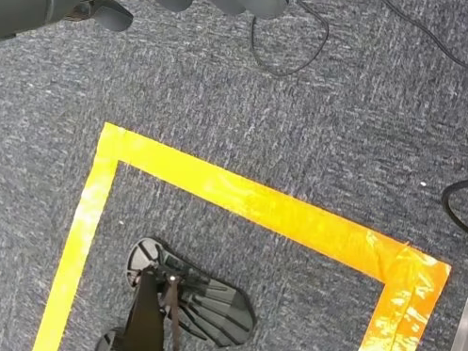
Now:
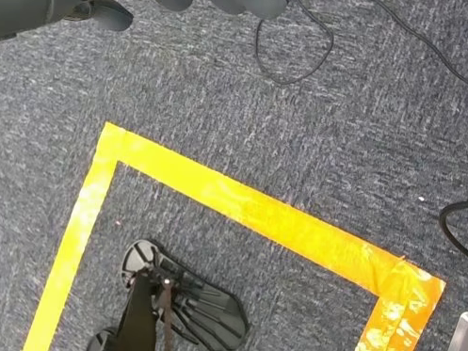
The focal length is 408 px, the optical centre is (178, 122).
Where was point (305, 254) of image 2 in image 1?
[310, 245]
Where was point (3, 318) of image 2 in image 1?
[10, 323]
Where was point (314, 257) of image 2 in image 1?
[319, 247]
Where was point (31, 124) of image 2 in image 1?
[30, 128]
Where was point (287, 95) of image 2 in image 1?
[285, 87]
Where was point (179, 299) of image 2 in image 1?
[185, 296]
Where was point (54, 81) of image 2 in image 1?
[51, 84]
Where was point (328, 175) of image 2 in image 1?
[329, 165]
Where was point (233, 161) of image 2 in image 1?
[233, 155]
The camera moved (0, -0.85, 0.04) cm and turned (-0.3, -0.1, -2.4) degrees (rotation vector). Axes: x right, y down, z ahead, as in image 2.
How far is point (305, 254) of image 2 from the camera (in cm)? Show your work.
In image 1: (310, 245)
Lens distortion: small
With the camera's turn undone = (310, 245) rotated by (0.3, 0.1, 2.4) degrees = (305, 248)
Parallax in y = 248 - 254 = -6 px, too small to triangulate
Depth by eye ≈ 57.0 cm
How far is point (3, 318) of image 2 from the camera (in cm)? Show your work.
In image 1: (10, 323)
Lens distortion: small
With the camera's turn undone = (10, 323) rotated by (0.3, 0.1, 2.4) degrees = (3, 313)
Parallax in y = 313 - 318 = -5 px, too small to triangulate
Depth by eye ≈ 83.3 cm
